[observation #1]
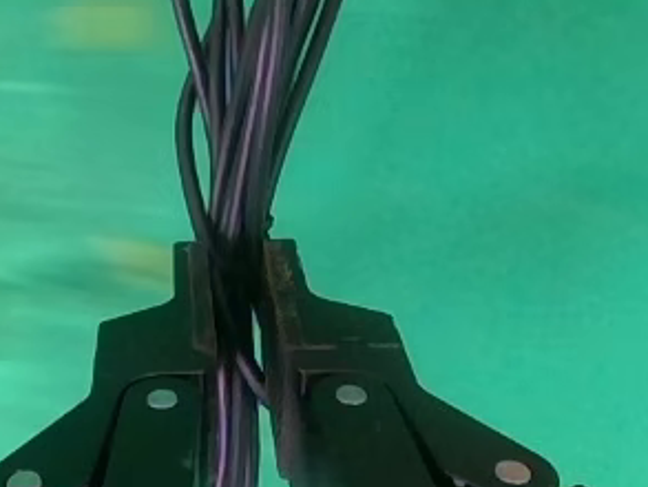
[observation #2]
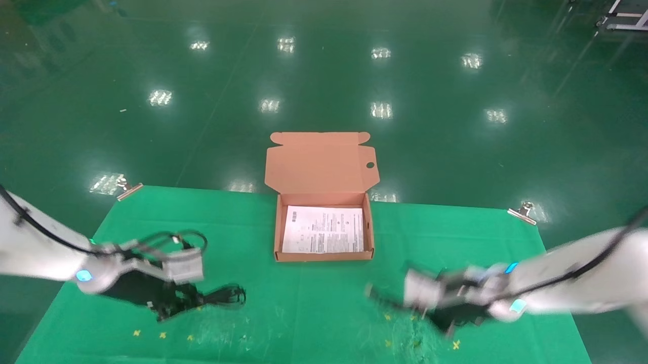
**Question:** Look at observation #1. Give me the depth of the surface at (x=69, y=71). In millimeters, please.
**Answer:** 228

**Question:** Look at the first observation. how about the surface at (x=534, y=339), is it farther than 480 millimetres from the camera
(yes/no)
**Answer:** no

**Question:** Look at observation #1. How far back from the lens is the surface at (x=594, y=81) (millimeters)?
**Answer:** 277

